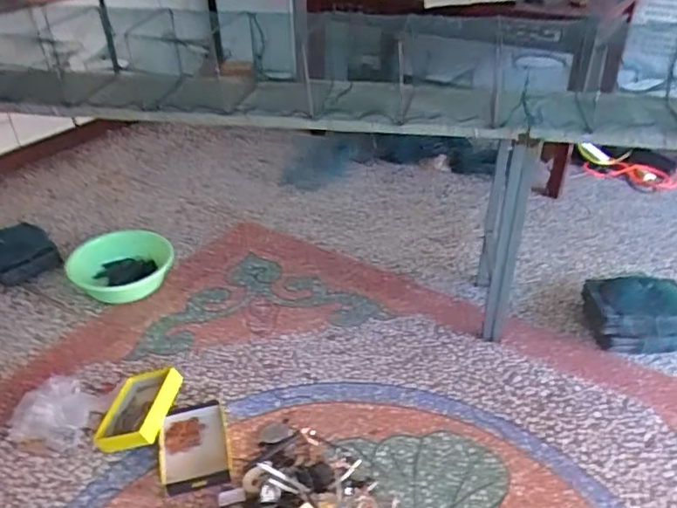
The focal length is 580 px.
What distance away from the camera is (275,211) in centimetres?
211.4

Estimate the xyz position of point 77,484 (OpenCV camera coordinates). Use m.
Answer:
(-0.593, 0.524, 1.313)

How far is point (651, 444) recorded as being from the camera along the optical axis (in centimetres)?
142.6

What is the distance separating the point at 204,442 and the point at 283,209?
96.5cm

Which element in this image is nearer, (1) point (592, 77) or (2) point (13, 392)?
(2) point (13, 392)

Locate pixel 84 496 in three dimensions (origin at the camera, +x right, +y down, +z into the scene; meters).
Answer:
(-0.568, 0.541, 1.293)

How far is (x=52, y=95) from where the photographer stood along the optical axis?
135.9cm

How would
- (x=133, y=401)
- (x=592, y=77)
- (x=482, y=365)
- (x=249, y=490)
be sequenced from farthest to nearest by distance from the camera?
1. (x=592, y=77)
2. (x=482, y=365)
3. (x=133, y=401)
4. (x=249, y=490)

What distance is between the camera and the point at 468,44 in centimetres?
162.4

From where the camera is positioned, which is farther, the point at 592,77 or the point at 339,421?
the point at 592,77

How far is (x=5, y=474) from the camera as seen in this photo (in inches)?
52.22

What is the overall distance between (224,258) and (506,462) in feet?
3.487

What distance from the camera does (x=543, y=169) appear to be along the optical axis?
7.547 feet

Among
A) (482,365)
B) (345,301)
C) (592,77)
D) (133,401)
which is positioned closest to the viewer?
(133,401)

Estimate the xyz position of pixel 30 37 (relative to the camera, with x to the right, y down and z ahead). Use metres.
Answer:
(-0.754, -0.528, 1.414)

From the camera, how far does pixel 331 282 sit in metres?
1.897

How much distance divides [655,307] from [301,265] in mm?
1064

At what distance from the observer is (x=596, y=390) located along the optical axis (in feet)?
5.102

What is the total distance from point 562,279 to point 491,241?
387 mm

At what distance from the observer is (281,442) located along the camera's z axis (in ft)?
4.596

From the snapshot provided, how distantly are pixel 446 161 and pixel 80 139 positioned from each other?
1.457 m

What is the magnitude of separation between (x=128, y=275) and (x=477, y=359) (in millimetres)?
1102

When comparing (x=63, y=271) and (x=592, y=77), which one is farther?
(x=592, y=77)
